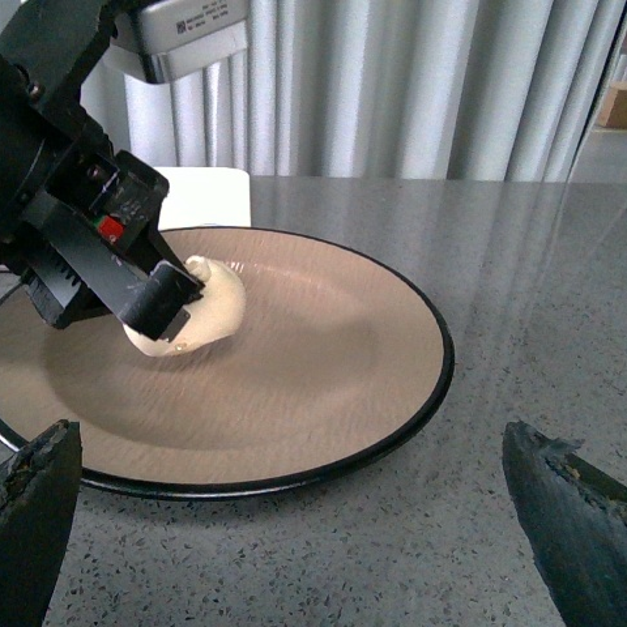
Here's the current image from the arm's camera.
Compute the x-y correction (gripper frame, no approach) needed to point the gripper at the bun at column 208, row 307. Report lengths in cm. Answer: Left: 2.1 cm, then down: 4.1 cm.
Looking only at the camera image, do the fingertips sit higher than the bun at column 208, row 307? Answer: No.
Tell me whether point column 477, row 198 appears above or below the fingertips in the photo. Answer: Above.
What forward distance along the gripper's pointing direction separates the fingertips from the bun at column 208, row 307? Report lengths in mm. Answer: 126 mm.
